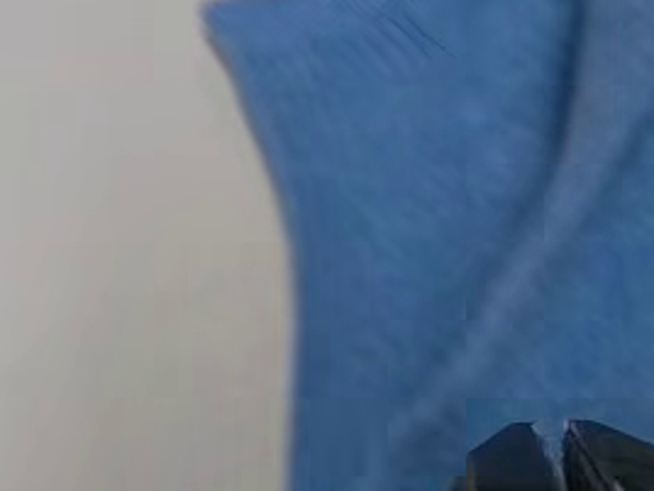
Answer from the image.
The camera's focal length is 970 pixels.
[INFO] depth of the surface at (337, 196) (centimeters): 18.8
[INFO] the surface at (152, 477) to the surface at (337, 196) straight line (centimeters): 6.2
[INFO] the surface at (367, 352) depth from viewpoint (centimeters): 16.7
